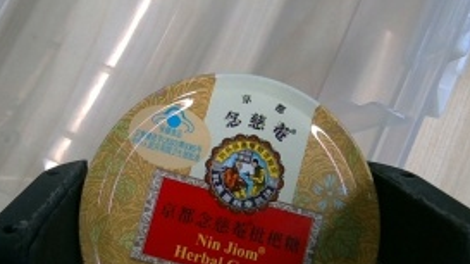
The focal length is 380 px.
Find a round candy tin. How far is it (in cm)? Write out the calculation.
Pixel: (229, 213)
Opposite edges: (81, 220), (377, 220)
Size in the image = 377 − 81 = 296 px
True size ≈ 6.4 cm
Depth = focal length × true size / size in the image = 380 × 6.4 / 296 = 8.2 cm
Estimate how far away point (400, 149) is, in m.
0.220
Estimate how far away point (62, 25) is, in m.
0.216
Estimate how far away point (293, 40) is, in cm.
22.2
